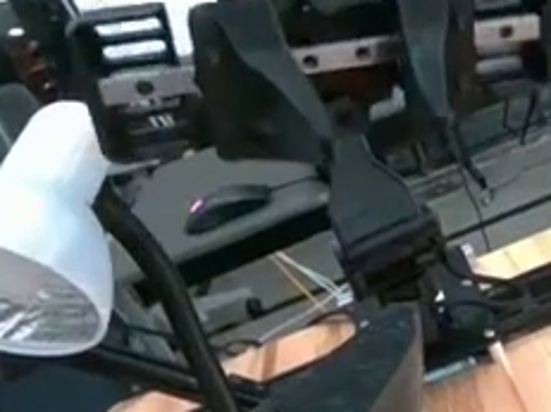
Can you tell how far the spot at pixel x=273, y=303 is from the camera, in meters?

3.257m

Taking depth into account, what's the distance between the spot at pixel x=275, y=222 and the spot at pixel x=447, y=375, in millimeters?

468mm

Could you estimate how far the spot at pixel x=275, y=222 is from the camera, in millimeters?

1077mm

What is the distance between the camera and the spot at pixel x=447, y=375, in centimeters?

64.8cm

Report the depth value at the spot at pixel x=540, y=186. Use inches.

121.3in

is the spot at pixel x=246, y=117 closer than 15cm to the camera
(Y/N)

N

